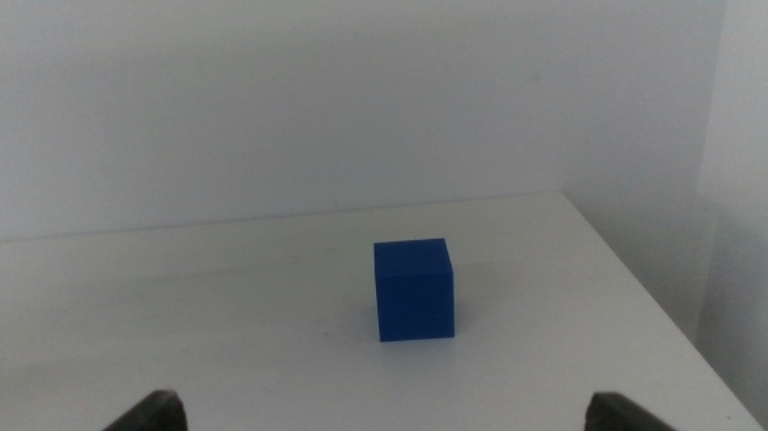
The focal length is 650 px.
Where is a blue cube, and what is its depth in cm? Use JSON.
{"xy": [412, 291], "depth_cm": 43.2}
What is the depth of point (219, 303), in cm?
51.9
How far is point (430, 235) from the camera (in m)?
0.60
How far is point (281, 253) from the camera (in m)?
0.59
